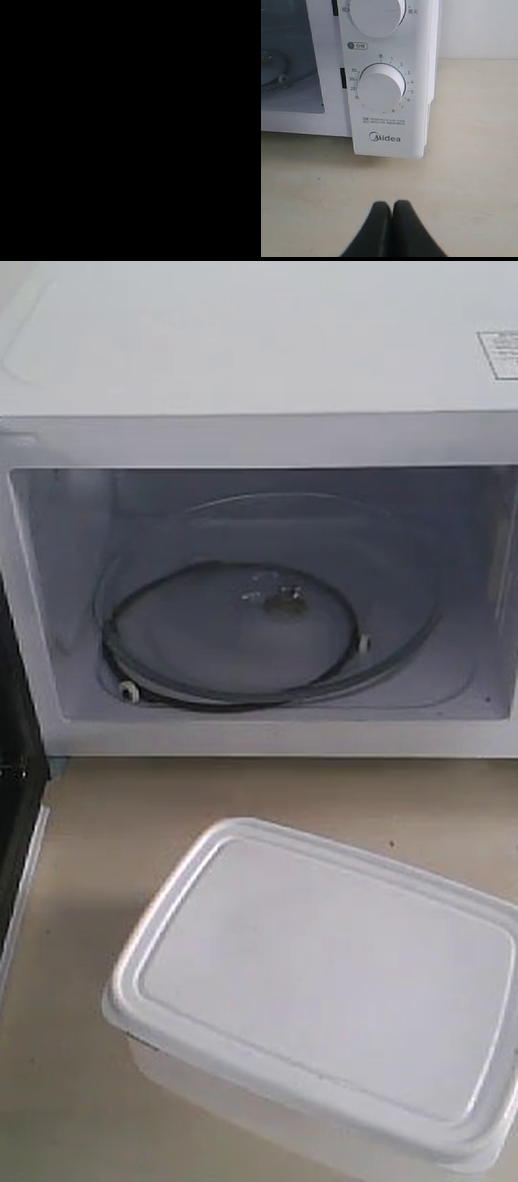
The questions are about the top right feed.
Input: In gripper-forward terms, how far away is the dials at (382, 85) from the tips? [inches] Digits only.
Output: 8.4
